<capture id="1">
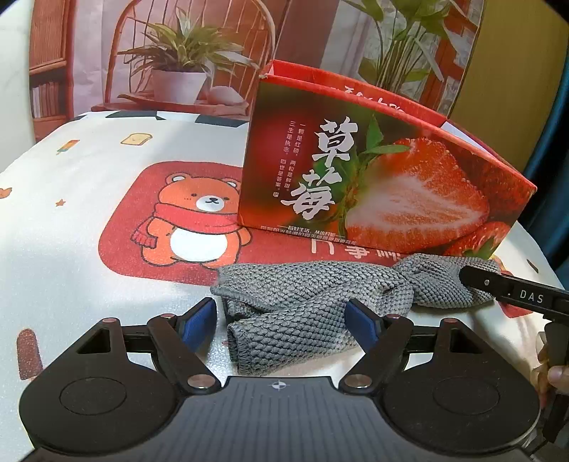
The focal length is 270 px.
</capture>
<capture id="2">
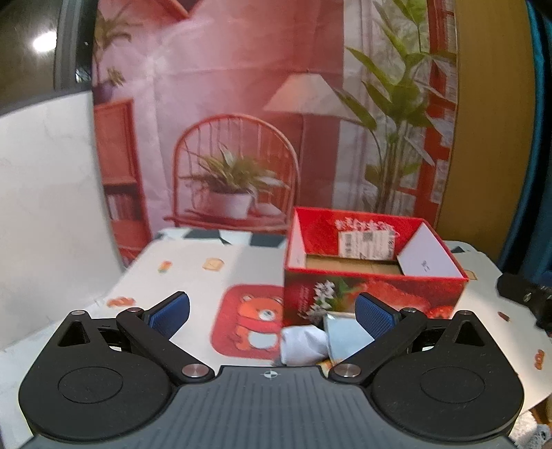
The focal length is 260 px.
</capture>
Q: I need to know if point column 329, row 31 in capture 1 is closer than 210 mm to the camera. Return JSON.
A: {"value": false}
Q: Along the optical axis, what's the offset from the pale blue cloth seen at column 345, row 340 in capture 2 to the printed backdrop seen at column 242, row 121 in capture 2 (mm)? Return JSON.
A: {"value_mm": 372}
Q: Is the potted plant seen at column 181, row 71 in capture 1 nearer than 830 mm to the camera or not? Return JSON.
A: {"value": true}
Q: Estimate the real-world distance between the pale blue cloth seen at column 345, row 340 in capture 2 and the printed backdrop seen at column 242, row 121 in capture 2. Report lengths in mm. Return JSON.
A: {"value_mm": 619}
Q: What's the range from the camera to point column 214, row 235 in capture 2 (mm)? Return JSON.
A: {"value_mm": 692}
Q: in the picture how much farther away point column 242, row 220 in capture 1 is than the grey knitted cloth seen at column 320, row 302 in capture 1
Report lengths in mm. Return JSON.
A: {"value_mm": 79}
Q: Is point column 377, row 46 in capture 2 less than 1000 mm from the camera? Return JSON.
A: {"value": true}
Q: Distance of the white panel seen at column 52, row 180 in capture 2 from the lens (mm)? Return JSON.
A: {"value_mm": 740}
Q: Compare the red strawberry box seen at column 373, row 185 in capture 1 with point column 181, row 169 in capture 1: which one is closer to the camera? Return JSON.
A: {"value": "red strawberry box seen at column 373, row 185 in capture 1"}
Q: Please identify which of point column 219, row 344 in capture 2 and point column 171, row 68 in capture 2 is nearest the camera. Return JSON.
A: {"value": "point column 219, row 344 in capture 2"}
